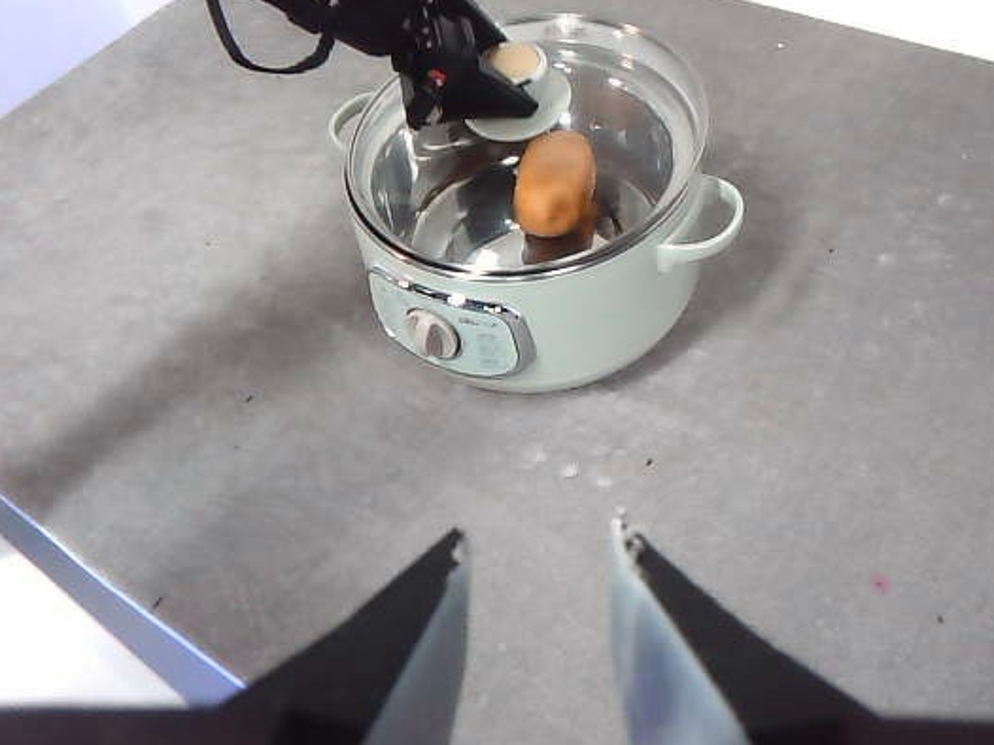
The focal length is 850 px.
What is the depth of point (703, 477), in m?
0.560
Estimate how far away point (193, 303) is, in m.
0.691
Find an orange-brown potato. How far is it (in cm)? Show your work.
Location: (556, 184)
Edges: (516, 184), (592, 184)
Apparent size = 592 - 516 = 76 px
Actual size ≈ 5.3 cm
Depth = focal length * actual size / apparent size = 850 * 5.3 / 76 = 59.3 cm
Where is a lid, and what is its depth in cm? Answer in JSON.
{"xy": [632, 103], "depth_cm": 59.3}
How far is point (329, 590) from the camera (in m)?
0.538
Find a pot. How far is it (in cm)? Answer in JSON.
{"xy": [575, 329], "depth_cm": 53.7}
